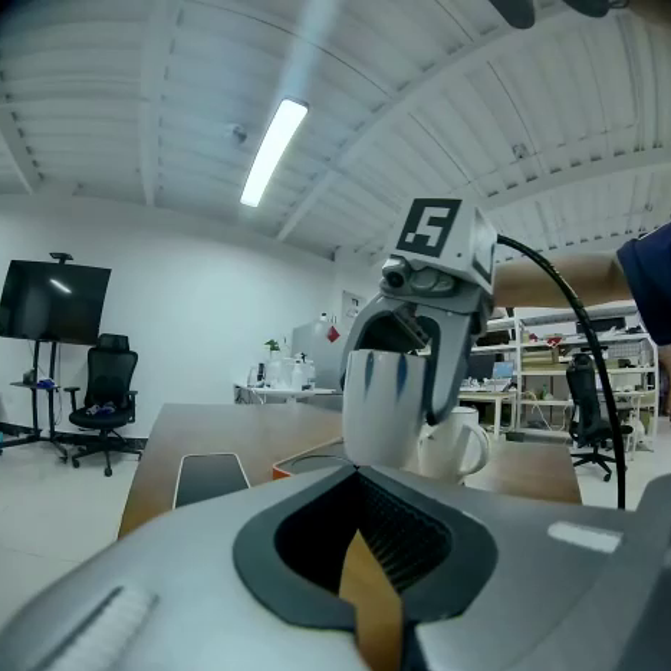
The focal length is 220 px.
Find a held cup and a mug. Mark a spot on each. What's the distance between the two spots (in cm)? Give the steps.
Held cup: at (390, 408), depth ~ 15.4 cm
Mug: at (459, 444), depth ~ 22.2 cm
Difference across the image ~ 11.1 cm
Depth difference = 22.2 - 15.4 = 6.8 cm
Total distance = sqrt(difference across the image**2 + depth difference**2) = sqrt(11.1**2 + 6.8**2) = 13.0 cm
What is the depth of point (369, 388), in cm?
15.8
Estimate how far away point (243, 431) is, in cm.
44.7
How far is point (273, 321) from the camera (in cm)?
276.9
